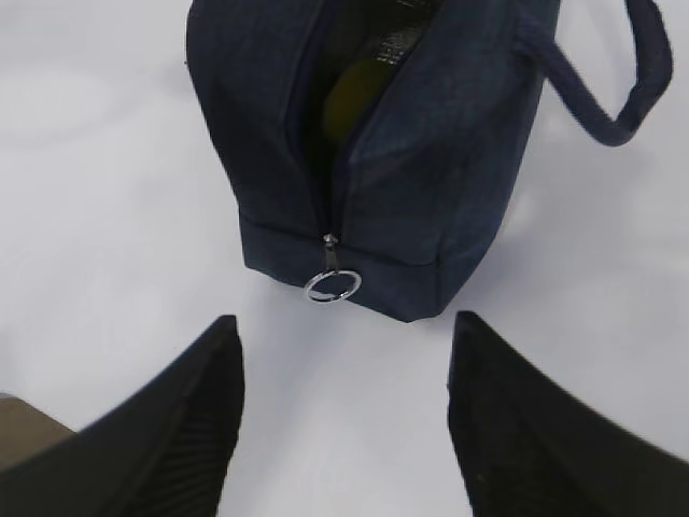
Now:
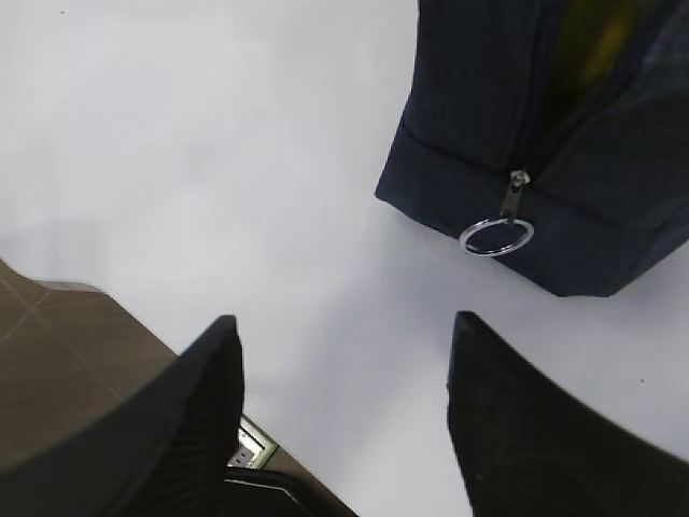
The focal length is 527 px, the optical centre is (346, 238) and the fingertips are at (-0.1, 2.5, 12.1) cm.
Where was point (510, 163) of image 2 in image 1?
[319, 230]
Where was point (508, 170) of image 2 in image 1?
[321, 236]
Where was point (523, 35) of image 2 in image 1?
[283, 145]
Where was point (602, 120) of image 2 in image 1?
[354, 196]
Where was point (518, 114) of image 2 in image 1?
[307, 197]
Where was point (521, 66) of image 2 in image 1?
[292, 165]
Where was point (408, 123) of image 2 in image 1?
[242, 211]
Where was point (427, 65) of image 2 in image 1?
[234, 171]
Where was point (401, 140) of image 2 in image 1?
[243, 224]
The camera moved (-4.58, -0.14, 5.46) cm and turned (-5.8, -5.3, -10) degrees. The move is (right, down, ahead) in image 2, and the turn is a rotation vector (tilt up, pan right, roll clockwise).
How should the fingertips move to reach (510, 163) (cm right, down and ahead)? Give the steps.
Same point in image 1: (319, 230)
Lens distortion: small
Corrected for the turn = (319, 230) rotated by (5.8, 5.3, 10) degrees = (374, 176)
Shift in x = 374 - 510 = -136 px
Pixels from centre = 374 - 346 = 28 px
Depth = (focal length · move right - pixels from centre · move ahead) / shift = (527 · (-4.58) - 28 · 5.46) / (-136) = (-2413.66 - 152.88) / (-136) = -2566.54 / (-136) = 18.9 cm
Right of the camera = (x - centre x) · depth / focal length = (510 - 346) · 18.9 / 527 = 5.9 cm
Down from the camera = (y - centre y) · depth / focal length = (163 - 238) · 18.9 / 527 = -2.7 cm
Offset = (right, down, depth) - fingertips = (5.9, -2.7, 18.9) - (-0.1, 2.5, 12.1) = (6.0, -5.2, 6.8) cm
Between the fingers? no
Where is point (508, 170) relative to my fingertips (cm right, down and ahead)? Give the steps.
Same point in image 1: (321, 236)
Lens distortion: small
Corrected for the turn = (321, 236) rotated by (5.8, 5.3, 10) degrees = (375, 183)
Shift in x = 375 - 508 = -133 px
Pixels from centre = 375 - 346 = 29 px
Depth = (focal length · move right - pixels from centre · move ahead) / shift = (527 · (-4.58) - 29 · 5.46) / (-133) = (-2413.66 - 158.34) / (-133) = -2572 / (-133) = 19.3 cm
Right of the camera = (x - centre x) · depth / focal length = (508 - 346) · 19.3 / 527 = 5.9 cm
Down from the camera = (y - centre y) · depth / focal length = (170 - 238) · 19.3 / 527 = -2.5 cm
Offset = (right, down, depth) - fingertips = (5.9, -2.5, 19.3) - (-0.1, 2.5, 12.1) = (6.0, -5.0, 7.2) cm
Between the fingers? no
